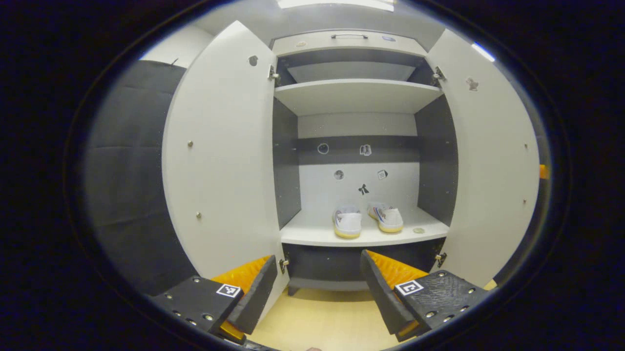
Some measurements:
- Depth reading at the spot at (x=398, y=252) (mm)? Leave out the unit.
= 525
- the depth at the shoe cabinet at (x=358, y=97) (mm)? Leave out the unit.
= 445
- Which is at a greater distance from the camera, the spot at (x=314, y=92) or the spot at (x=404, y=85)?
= spot at (x=314, y=92)
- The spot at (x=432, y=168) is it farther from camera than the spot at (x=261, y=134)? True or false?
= True.
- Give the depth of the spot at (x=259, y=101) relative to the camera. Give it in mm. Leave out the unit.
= 304
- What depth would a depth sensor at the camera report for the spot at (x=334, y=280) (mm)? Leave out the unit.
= 444
